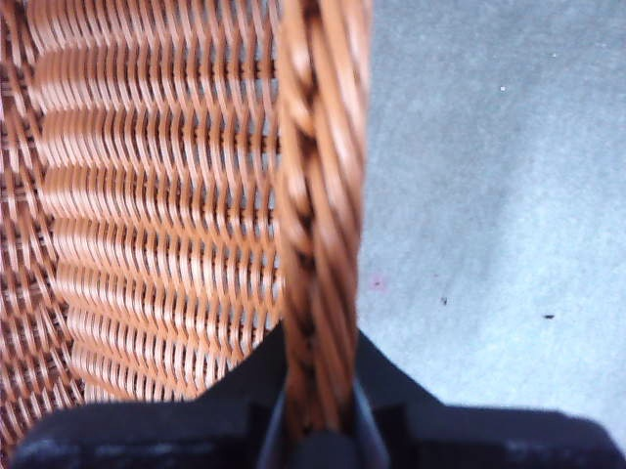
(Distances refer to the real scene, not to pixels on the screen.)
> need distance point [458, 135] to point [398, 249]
6.7 centimetres
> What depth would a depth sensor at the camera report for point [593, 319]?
23.6 centimetres
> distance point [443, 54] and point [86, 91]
16.4 centimetres
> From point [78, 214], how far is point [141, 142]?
5.3 centimetres
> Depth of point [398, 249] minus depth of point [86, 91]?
5.5 centimetres
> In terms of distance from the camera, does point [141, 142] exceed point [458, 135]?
nope
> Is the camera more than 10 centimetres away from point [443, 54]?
yep
